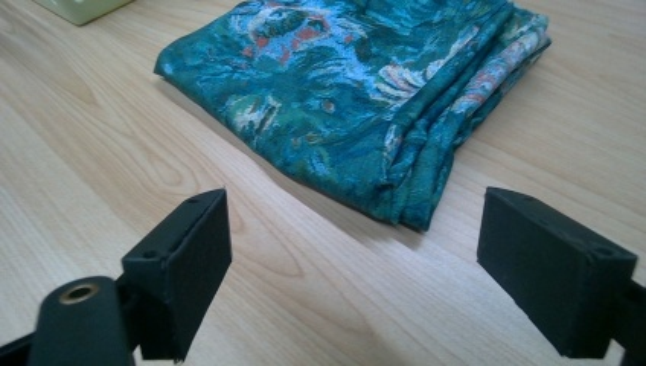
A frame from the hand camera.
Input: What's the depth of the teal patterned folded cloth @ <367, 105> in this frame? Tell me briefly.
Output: In camera coordinates, the teal patterned folded cloth @ <367, 105> has a depth of 202 millimeters.
